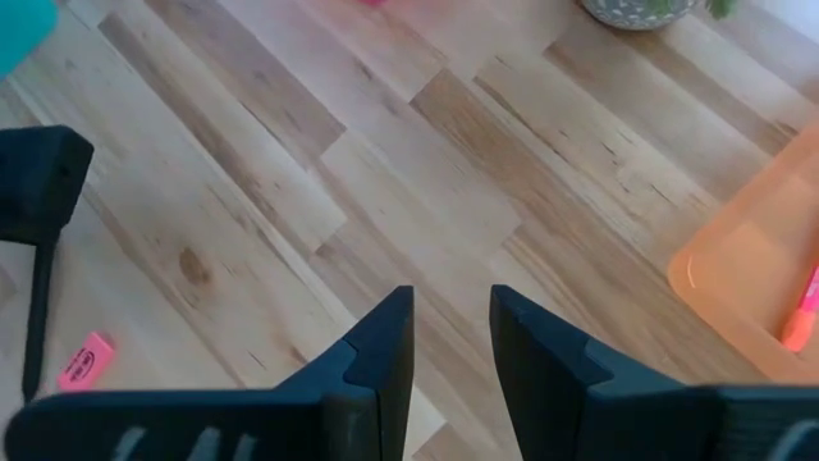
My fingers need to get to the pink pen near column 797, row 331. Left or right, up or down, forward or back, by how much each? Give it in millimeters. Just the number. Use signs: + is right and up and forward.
[212, -84, 110]
